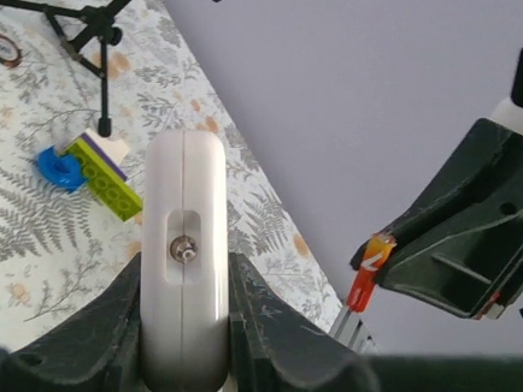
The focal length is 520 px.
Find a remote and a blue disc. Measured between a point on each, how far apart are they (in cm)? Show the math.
Remote: pixel (183, 230), depth ≈ 9.9 cm
Blue disc: pixel (60, 167), depth ≈ 48.9 cm
Gap across the image ≈ 13.5 cm
Depth gap = 48.9 − 9.9 = 39.0 cm
Straight-line distance = √(gap across the image² + depth gap²) = √(13.5² + 39.0²) = 41.3 cm
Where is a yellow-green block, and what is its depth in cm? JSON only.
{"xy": [105, 176], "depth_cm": 51.4}
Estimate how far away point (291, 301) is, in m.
0.728
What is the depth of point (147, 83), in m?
0.709
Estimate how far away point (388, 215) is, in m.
0.809
